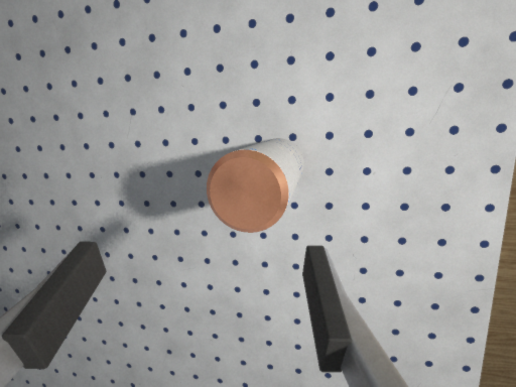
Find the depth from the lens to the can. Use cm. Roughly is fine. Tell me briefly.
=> Approximately 17 cm.
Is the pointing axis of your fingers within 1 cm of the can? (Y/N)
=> N.
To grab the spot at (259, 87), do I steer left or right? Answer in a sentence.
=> The answer is right.
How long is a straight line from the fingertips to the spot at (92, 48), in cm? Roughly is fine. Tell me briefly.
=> Around 32 cm, I'd say.
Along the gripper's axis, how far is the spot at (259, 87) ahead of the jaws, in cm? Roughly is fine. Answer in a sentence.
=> The spot at (259, 87) is 21 cm ahead.
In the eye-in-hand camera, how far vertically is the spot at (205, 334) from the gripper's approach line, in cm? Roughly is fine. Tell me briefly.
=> 27 cm down relative to the gripper axis.
